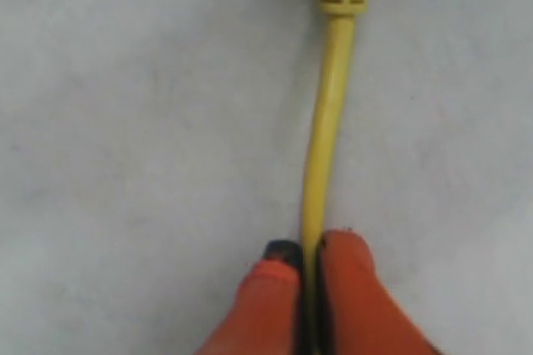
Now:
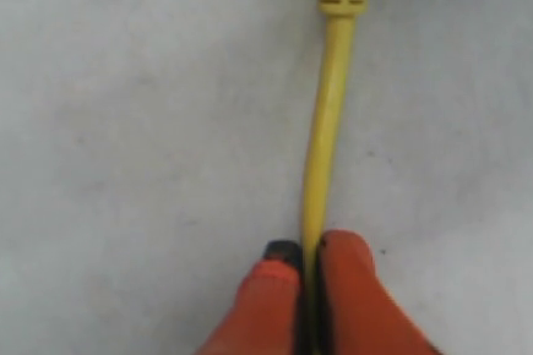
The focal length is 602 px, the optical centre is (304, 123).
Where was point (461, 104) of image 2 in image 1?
[413, 66]
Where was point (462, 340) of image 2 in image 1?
[449, 310]
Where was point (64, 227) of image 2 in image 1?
[15, 239]
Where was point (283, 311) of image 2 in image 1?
on the gripper
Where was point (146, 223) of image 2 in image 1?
[99, 226]
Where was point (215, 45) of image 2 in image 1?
[144, 35]
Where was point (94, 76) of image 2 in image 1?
[23, 82]
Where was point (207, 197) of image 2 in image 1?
[160, 193]
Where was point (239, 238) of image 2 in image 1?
[199, 230]
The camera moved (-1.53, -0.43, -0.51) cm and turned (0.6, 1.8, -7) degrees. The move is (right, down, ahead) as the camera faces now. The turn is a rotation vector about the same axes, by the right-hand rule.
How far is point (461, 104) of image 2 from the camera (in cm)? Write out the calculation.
Match in image 1: (413, 66)
Lens distortion: small
Without the rotation = (413, 66) rotated by (-0.6, -1.8, 7) degrees = (399, 85)
Disparity in x = 399 - 461 = -62 px
Pixels from centre = 399 - 304 = 95 px
Depth = (focal length * move right - pixels from centre * move ahead) / disparity = (602 * (-1.53) - 95 * (-0.51)) / (-62) = (-921.06 - (-48.45)) / (-62) = -872.61 / (-62) = 14.1 cm
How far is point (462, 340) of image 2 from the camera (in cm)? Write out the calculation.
Match in image 1: (449, 310)
Lens distortion: small
Without the rotation = (449, 310) rotated by (-0.6, -1.8, 7) degrees = (406, 331)
Disparity in x = 406 - 462 = -56 px
Pixels from centre = 406 - 304 = 102 px
Depth = (focal length * move right - pixels from centre * move ahead) / disparity = (602 * (-1.53) - 102 * (-0.51)) / (-56) = (-921.06 - (-52.02)) / (-56) = -869.04 / (-56) = 15.5 cm
